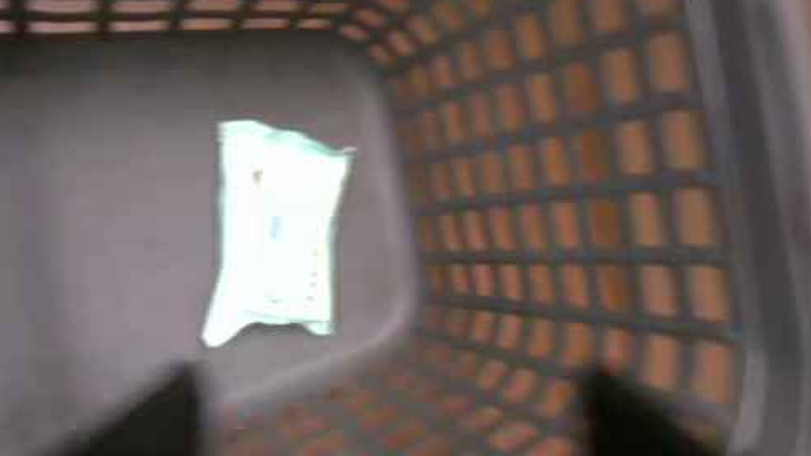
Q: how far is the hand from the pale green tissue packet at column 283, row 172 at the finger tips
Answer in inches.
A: 11
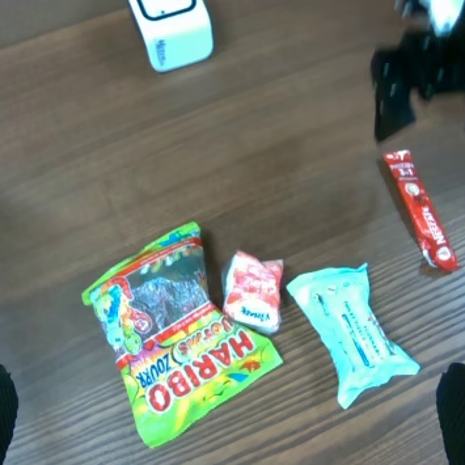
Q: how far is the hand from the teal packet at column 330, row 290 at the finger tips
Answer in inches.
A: 13
